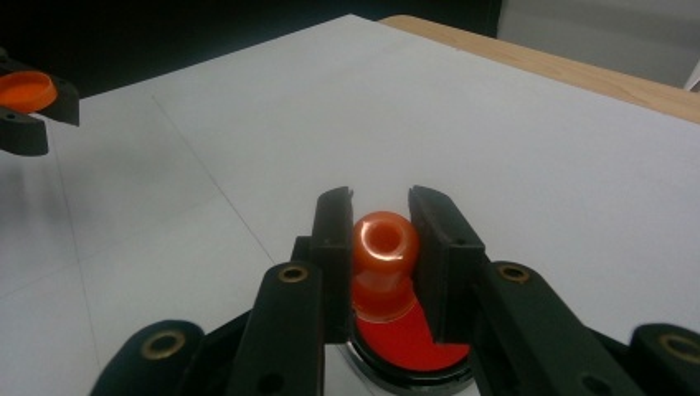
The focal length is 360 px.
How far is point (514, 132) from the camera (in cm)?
26.9
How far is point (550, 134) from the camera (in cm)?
26.4
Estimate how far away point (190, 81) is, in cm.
38.6
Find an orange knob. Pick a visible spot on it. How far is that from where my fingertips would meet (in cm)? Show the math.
Where the fingertips would meet: pixel (377, 218), depth ≈ 11.2 cm
Orange knob: pixel (385, 235), depth ≈ 9.2 cm
Forward = object depth - fingertip depth = 9.2 - 11.2 = -2.0 cm
Right of the fingertips ≈ 0.0 cm
Down from the fingertips ≈ 0.3 cm
Total distance = √(forward² + right² + down²) = √((-2.0)² + 0.0² + 0.3²) = 2.0 cm
